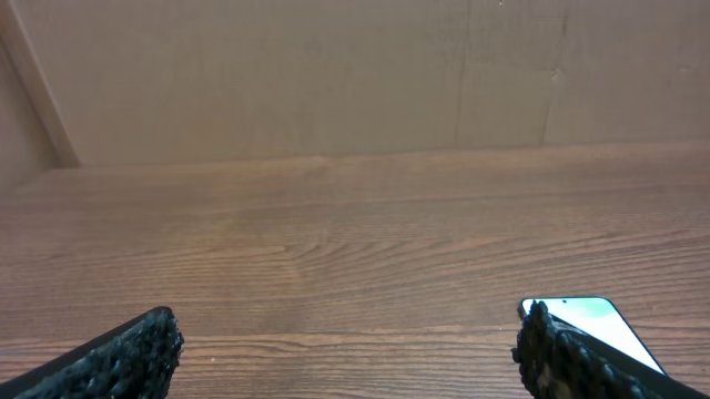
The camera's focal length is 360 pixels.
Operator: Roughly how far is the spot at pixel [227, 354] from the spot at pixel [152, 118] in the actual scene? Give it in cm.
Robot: 48.5
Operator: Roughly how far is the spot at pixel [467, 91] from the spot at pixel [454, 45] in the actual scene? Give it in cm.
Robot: 7.4
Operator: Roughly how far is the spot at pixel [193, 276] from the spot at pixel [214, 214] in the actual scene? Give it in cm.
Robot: 12.4
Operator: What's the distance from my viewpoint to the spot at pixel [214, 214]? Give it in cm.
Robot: 48.1
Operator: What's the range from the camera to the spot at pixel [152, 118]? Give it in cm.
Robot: 61.2
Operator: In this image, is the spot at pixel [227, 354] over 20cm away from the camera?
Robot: Yes
